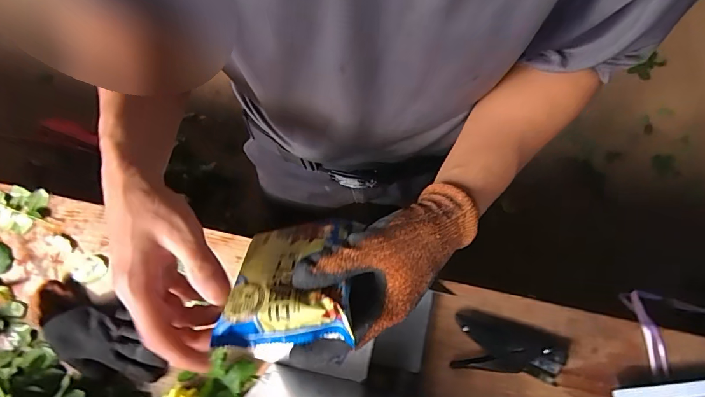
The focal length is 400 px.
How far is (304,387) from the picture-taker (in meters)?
0.557

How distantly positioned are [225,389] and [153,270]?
37.4cm

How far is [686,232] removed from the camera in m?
1.359

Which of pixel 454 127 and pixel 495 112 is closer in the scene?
pixel 495 112

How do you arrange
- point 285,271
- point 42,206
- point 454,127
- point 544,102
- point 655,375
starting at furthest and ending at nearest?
1. point 42,206
2. point 655,375
3. point 454,127
4. point 544,102
5. point 285,271

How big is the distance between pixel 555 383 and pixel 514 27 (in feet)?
1.615

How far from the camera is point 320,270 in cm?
28.1

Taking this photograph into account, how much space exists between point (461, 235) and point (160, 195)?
220 mm

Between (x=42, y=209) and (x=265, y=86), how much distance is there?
1.630 feet

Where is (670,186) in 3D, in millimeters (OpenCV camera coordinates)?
(1101, -41, 1403)

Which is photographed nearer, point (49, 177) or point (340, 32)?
point (340, 32)

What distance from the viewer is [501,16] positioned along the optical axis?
0.252 meters

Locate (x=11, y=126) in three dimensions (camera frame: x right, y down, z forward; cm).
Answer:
(-117.4, -24.6, 139.2)

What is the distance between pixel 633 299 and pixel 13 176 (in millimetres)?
1732

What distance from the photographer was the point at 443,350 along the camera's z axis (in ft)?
1.875

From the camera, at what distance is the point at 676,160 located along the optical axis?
142.2 cm

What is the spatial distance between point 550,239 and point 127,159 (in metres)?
1.469

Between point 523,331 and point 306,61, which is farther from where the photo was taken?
point 523,331

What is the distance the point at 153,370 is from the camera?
580 mm

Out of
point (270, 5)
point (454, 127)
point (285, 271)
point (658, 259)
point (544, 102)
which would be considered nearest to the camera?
point (270, 5)

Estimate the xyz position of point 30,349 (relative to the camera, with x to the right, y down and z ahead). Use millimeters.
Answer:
(-473, 222, 596)

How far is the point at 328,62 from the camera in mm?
298

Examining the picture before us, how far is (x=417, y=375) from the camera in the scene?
55.8 centimetres
